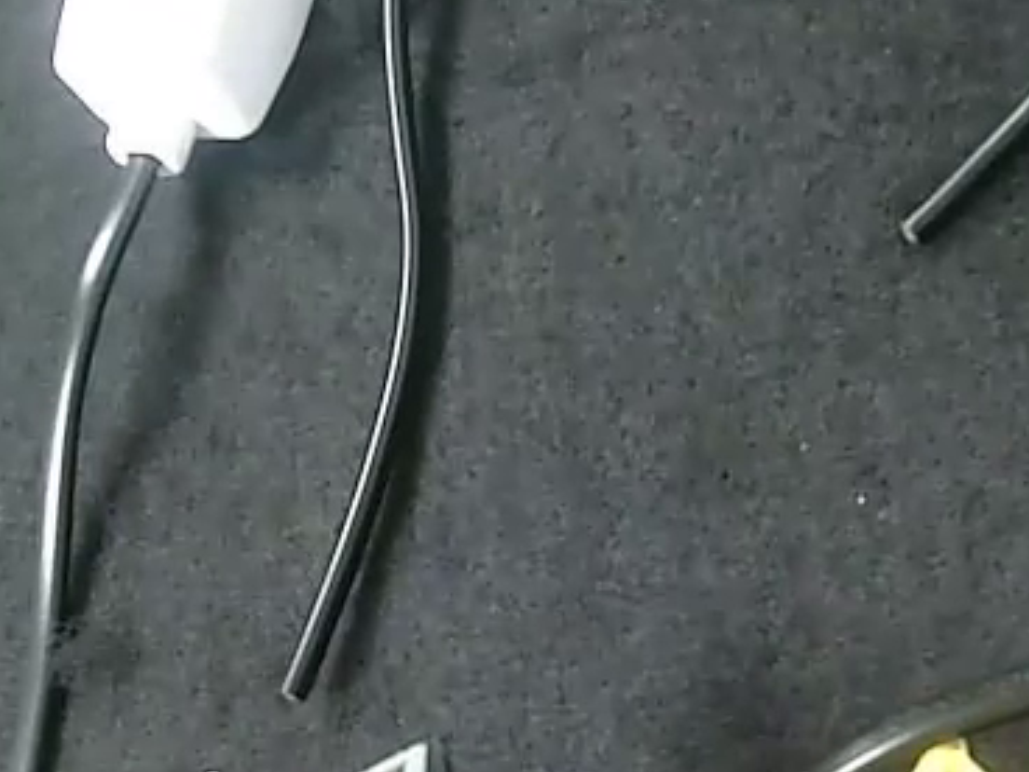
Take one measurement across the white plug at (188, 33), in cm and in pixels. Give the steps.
True span ≈ 3.3 cm
Opposite edges: (62, 7), (292, 55)
Span in pixels = sqrt((292 - 62)^2 + (55 - 7)^2) = 235 px
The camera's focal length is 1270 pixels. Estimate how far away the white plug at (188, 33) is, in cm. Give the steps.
Depth = focal length * true span / span in pixels = 1270 * 3.3 / 235 = 17.8 cm
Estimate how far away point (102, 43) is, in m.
0.180
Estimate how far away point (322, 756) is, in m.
0.166
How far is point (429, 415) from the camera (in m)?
0.170
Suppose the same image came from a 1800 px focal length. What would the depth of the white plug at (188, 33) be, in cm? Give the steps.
Depth = focal length * true span / span in pixels = 1800 * 3.3 / 235 = 25.3 cm
